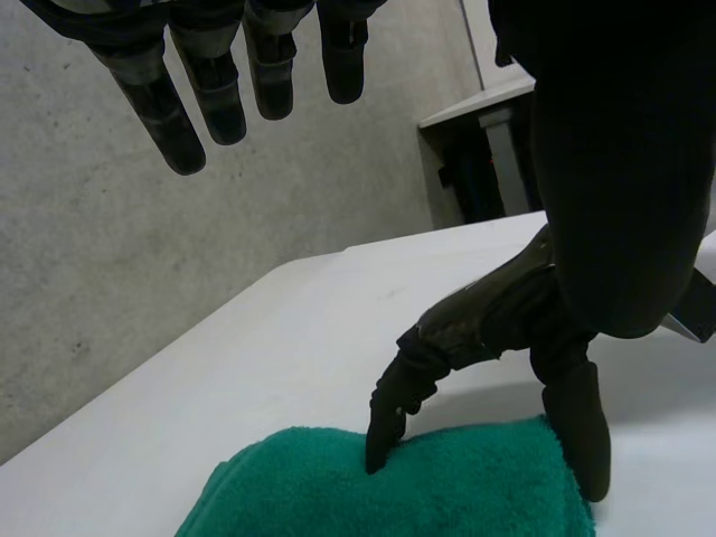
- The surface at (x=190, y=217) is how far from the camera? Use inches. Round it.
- 31 inches.
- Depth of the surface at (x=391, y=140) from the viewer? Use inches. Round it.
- 59 inches.
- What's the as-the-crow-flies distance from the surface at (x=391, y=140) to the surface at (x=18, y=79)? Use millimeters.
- 1089 millimeters.
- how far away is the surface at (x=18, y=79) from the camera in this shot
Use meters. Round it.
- 0.59 meters.
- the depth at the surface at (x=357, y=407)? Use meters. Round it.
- 0.38 meters.
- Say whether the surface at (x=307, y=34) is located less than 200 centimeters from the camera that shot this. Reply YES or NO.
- YES.
